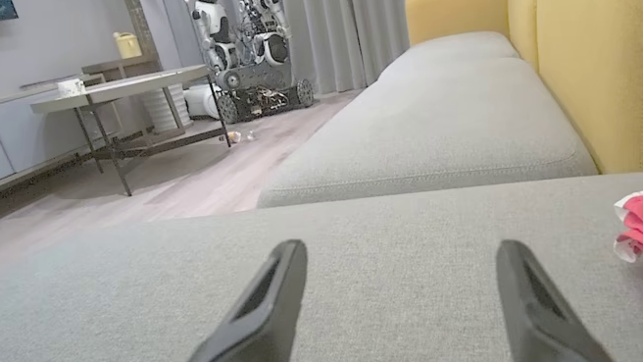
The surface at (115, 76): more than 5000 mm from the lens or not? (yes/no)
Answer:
No
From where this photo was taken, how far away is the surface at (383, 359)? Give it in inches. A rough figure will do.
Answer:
About 11 in from the camera.
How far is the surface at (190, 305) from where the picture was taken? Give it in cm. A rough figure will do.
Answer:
It's about 41 cm away.
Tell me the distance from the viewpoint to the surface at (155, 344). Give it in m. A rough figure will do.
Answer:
Estimated at 0.37 m.
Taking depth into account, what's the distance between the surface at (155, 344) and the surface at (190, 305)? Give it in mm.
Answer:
I'd say 45 mm.
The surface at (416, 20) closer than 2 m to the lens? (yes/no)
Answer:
No
